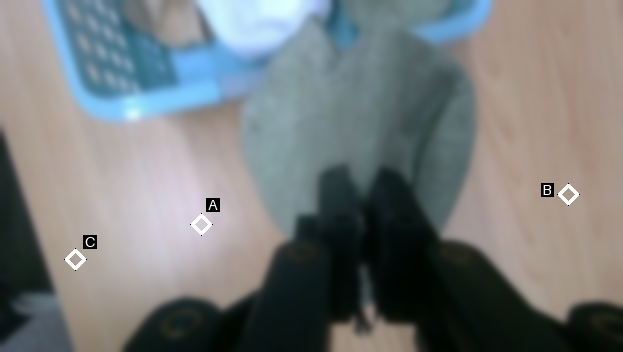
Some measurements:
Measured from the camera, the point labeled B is 28.4 cm away.
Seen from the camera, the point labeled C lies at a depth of 25.4 cm.
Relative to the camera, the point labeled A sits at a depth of 26.0 cm.
